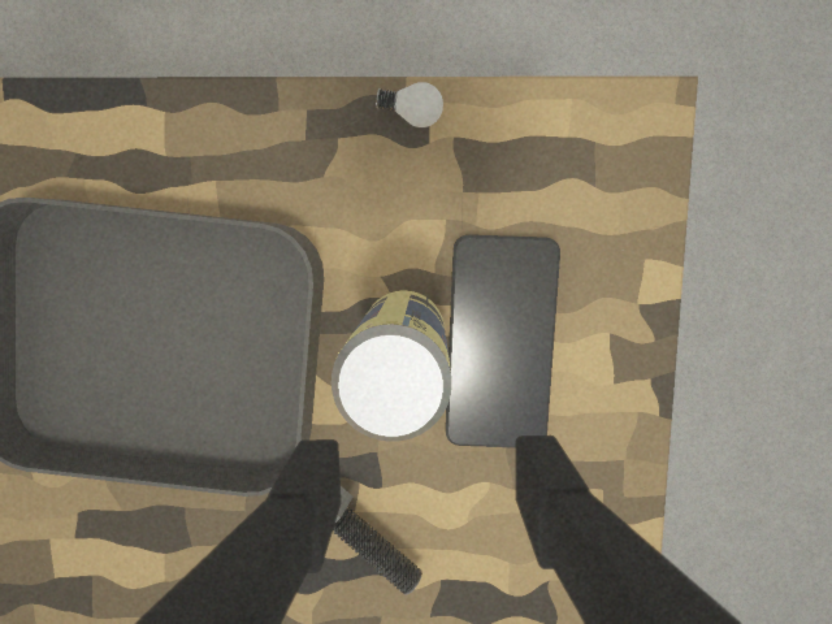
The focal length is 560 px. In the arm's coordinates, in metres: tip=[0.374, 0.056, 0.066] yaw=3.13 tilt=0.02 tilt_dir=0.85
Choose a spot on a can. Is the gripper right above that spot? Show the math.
Can: pixel (394, 369)
Where the gripper would land: (428, 363)
Gap right in the image: about -0.015 m
Gap up in the image: about -0.002 m
Image right, in the arm's axes = (cos(yaw), sin(yaw)) = (cos(3.13), sin(3.13)) = (-1.000, 0.012)
Image up, in the arm's axes = (-sin(yaw), cos(yaw)) = (-0.012, -1.000)
Move = gap right * image right + gap up * image up = -0.015 * (-1.000, 0.012) + (-0.002) * (-0.012, -1.000) = (0.015, 0.002) m
Target = tip + move = (0.374, 0.056) + (0.015, 0.002) = (0.389, 0.058) m
Length of the move = sqrt(0.015^2 + 0.002^2) = 0.015 m
Lined up (within 0.02 m)? 0.015 < 0.02, so yes
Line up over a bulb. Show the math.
Bulb: pixel (414, 103)
Where the gripper would land: (428, 363)
Gap right in the image: about -0.005 m
Gap up in the image: about 0.129 m
Image right, in the arm's axes = (cos(yaw), sin(yaw)) = (cos(3.13), sin(3.13)) = (-1.000, 0.012)
Image up, in the arm's axes = (-sin(yaw), cos(yaw)) = (-0.012, -1.000)
Move = gap right * image right + gap up * image up = -0.005 * (-1.000, 0.012) + 0.129 * (-0.012, -1.000) = (0.003, -0.129) m
Target = tip + move = (0.374, 0.056) + (0.003, -0.129) = (0.377, -0.073) m
Length of the move = sqrt(0.003^2 + (-0.129)^2) = 0.129 m
Lined up already (within 0.02 m)? 0.129 >= 0.02, so no
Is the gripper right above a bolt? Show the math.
Bolt: pixel (375, 547)
Where the gripper would land: (428, 363)
Gap right in the image: about -0.040 m
Gap up in the image: about -0.154 m
Image right, in the arm's axes = (cos(yaw), sin(yaw)) = (cos(3.13), sin(3.13)) = (-1.000, 0.012)
Image up, in the arm's axes = (-sin(yaw), cos(yaw)) = (-0.012, -1.000)
Move = gap right * image right + gap up * image up = -0.040 * (-1.000, 0.012) + (-0.154) * (-0.012, -1.000) = (0.042, 0.154) m
Target = tip + move = (0.374, 0.056) + (0.042, 0.154) = (0.416, 0.210) m
Length of the move = sqrt(0.042^2 + 0.154^2) = 0.160 m
Lined up (within 0.02 m)? 0.160 >= 0.02, so no
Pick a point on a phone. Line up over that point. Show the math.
Phone: pixel (501, 338)
Where the gripper would land: (428, 363)
Gap right in the image: about 0.046 m
Gap up in the image: about -0.016 m (measured in the arm's xy plane; from this camera angle, the point appears above the landing spot)
Image right, in the arm's axes = (cos(yaw), sin(yaw)) = (cos(3.13), sin(3.13)) = (-1.000, 0.012)
Image up, in the arm's axes = (-sin(yaw), cos(yaw)) = (-0.012, -1.000)
Move = gap right * image right + gap up * image up = 0.046 * (-1.000, 0.012) + (-0.016) * (-0.012, -1.000) = (-0.046, 0.017) m
Target = tip + move = (0.374, 0.056) + (-0.046, 0.017) = (0.328, 0.073) m
Length of the move = sqrt((-0.046)^2 + 0.017^2) = 0.049 m
Lined up already (within 0.02 m)? 0.049 >= 0.02, so no
